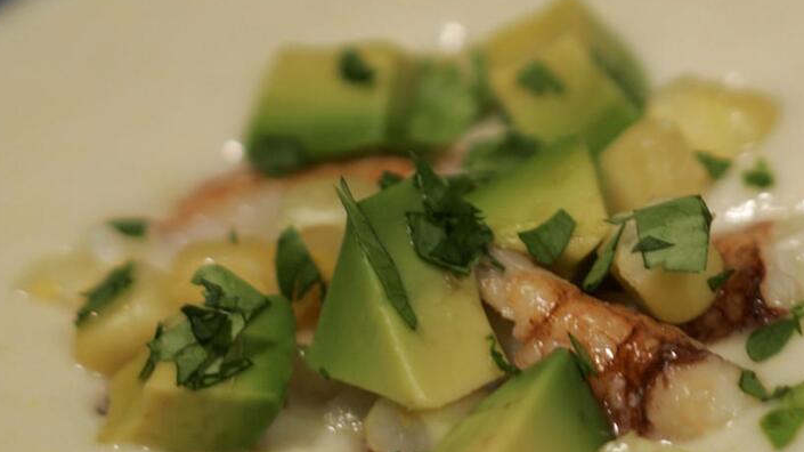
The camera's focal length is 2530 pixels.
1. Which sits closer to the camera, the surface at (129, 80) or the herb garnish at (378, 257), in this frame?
the herb garnish at (378, 257)
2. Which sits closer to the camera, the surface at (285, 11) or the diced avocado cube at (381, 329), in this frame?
the diced avocado cube at (381, 329)
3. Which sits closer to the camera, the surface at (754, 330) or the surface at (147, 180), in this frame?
the surface at (754, 330)
